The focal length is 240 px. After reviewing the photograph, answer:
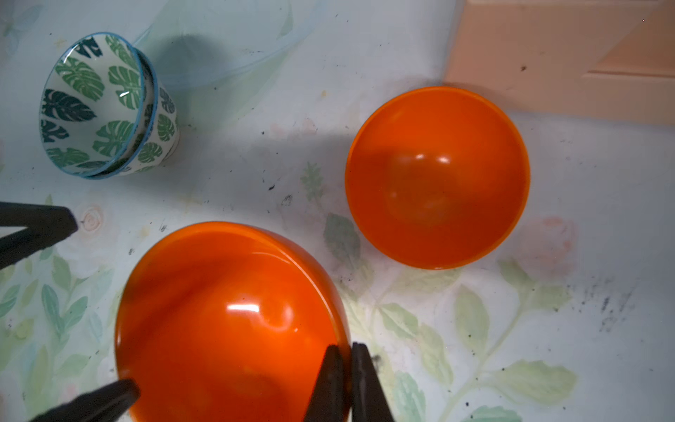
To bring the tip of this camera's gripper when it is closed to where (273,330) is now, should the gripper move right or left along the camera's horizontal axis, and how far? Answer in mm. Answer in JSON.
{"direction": "left", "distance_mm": 35}

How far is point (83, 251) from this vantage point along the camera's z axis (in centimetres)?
28.1

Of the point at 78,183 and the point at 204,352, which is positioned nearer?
the point at 204,352

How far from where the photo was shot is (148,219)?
0.268 metres

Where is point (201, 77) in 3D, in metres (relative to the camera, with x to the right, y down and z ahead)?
(-0.158, -0.150, 0.274)

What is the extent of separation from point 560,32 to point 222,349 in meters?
0.242

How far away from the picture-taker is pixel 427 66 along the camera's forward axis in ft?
0.732

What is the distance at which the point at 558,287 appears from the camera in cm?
18.2

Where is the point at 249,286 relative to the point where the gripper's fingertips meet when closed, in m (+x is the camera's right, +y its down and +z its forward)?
(-0.048, -0.016, 0.031)

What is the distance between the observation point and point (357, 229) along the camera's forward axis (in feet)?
0.718

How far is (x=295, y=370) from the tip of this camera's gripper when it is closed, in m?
0.042

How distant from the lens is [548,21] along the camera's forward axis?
12.5 cm

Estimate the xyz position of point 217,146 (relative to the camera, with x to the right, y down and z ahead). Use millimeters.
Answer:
(-132, -71, 260)

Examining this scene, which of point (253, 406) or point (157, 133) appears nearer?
point (253, 406)

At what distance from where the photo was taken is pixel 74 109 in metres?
0.238

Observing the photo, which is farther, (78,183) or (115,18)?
(115,18)

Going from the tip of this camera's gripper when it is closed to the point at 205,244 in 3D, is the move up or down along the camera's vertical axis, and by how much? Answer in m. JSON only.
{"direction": "up", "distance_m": 0.039}

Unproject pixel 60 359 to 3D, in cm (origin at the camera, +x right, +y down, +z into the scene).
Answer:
(-31.8, 15.3, 27.1)

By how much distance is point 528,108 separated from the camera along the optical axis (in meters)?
0.194

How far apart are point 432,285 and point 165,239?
0.618 ft

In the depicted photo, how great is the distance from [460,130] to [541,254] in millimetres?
112

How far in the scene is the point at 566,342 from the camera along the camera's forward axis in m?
0.177

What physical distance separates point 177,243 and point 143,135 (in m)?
0.171

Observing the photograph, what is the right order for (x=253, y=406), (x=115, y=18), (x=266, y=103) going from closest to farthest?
(x=253, y=406) < (x=266, y=103) < (x=115, y=18)

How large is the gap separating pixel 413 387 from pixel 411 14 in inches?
12.53

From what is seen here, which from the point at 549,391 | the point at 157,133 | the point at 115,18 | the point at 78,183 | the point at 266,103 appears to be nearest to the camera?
the point at 549,391

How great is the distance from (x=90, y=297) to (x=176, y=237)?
11.41 inches
